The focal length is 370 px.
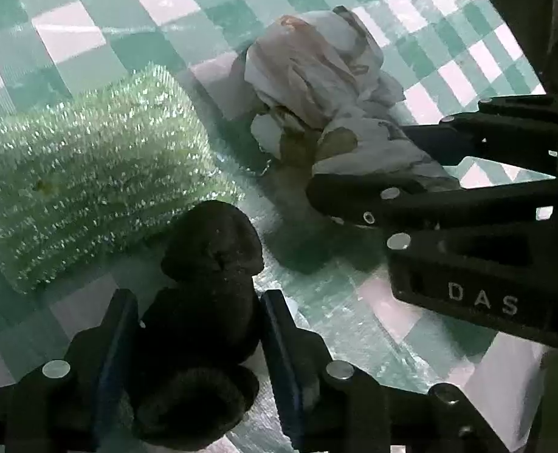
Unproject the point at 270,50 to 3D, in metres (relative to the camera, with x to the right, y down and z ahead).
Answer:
(-0.001, -0.079, 0.156)

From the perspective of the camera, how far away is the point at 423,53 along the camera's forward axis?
9.90 inches

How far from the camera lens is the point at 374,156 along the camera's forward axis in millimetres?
147

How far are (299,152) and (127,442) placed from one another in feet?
0.481

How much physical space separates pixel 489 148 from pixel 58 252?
0.614ft

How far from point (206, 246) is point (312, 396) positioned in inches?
2.67

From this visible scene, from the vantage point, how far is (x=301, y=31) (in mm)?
155

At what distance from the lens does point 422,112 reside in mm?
236

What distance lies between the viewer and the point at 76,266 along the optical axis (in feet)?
0.436

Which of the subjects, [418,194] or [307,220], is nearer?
[418,194]

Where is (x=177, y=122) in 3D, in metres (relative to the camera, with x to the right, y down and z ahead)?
(-0.045, -0.047, 0.159)

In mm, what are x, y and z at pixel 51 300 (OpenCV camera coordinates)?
(-88, 31, 126)

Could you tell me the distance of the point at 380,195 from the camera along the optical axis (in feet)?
0.407

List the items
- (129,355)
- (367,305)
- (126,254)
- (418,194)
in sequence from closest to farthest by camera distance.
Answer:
(129,355), (418,194), (126,254), (367,305)

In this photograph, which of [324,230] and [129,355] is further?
[324,230]

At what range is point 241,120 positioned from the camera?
18.0 cm

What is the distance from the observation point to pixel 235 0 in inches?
7.60

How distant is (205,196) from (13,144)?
0.085 metres

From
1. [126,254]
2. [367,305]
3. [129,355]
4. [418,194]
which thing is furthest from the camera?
[367,305]

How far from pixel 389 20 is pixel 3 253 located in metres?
0.285

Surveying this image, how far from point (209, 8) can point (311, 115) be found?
0.095m

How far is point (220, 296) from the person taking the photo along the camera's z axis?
11.1 centimetres

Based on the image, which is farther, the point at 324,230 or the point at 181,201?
the point at 324,230
